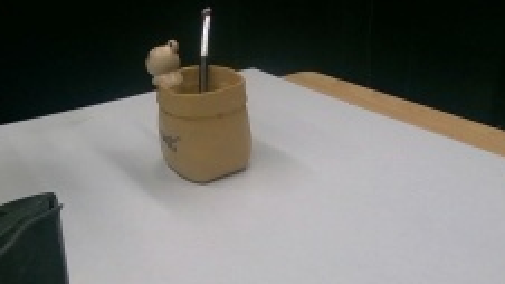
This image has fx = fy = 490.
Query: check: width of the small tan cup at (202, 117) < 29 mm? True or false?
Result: False.
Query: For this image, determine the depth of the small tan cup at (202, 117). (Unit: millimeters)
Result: 373 mm.
